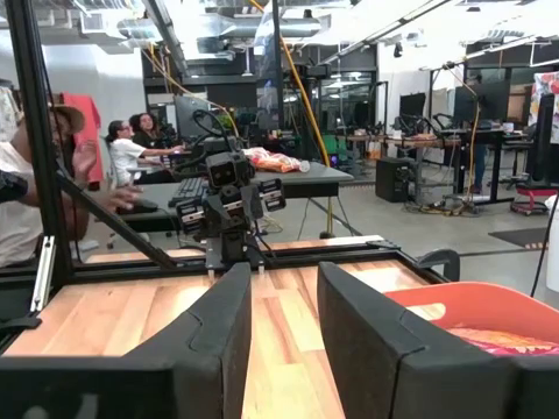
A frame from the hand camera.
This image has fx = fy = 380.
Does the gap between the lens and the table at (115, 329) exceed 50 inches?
no
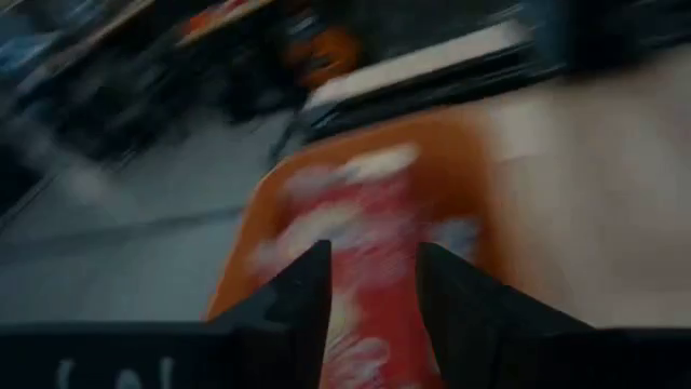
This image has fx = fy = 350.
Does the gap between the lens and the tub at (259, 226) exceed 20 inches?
no
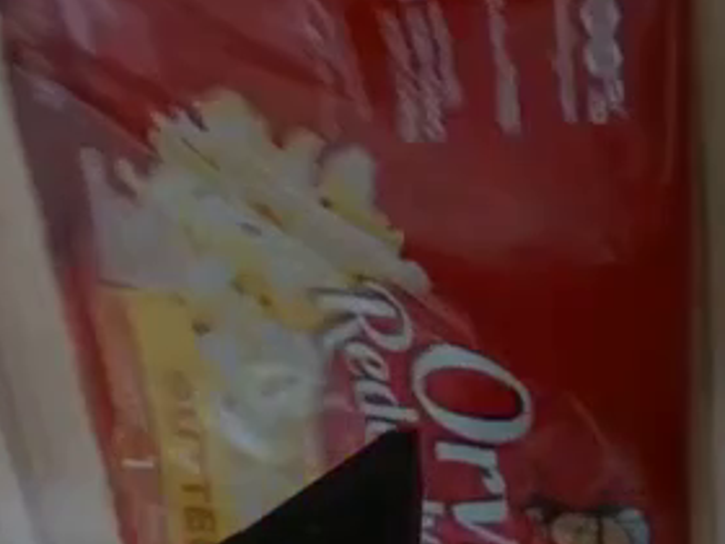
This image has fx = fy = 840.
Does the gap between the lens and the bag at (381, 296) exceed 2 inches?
yes
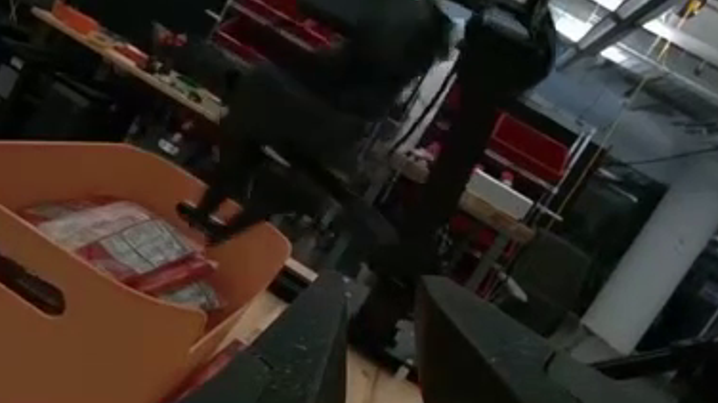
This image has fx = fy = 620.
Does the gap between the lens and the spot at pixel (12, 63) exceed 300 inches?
no
